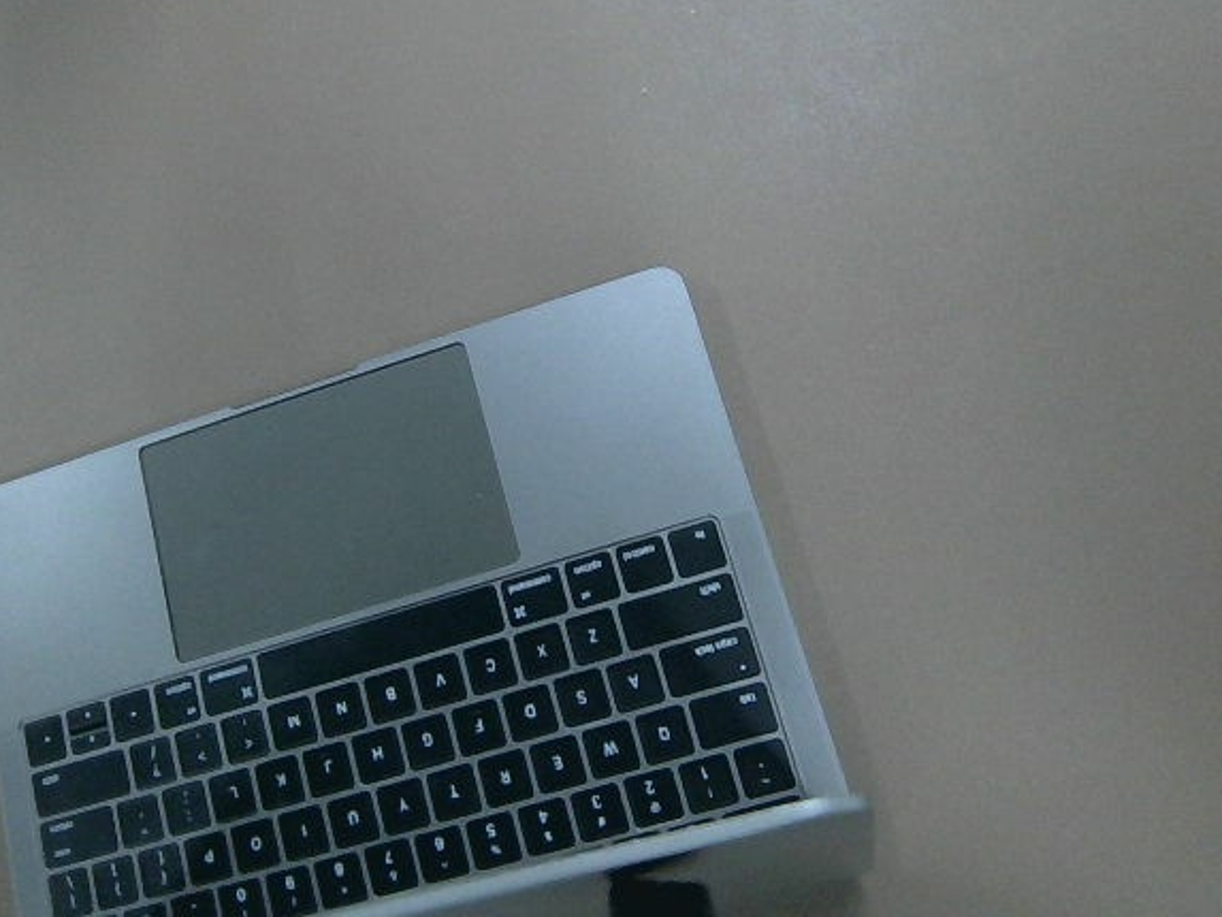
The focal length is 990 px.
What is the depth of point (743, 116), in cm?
37.2
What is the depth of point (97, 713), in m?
0.370
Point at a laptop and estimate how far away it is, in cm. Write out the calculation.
Position in the image: (423, 630)
Edge pixels: (4, 824), (775, 569)
Size in pixels = √((775 - 4)² + (824 - 569)²) = 812 px
Real size ≈ 30.4 cm
Depth = focal length · real size / size in pixels = 990 · 30.4 / 812 = 37.1 cm
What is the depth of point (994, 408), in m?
0.339
